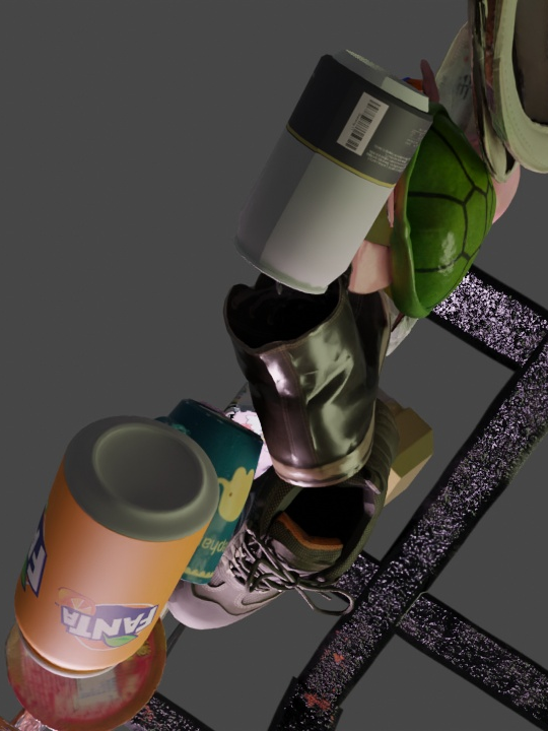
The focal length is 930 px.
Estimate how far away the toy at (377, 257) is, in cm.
63.1
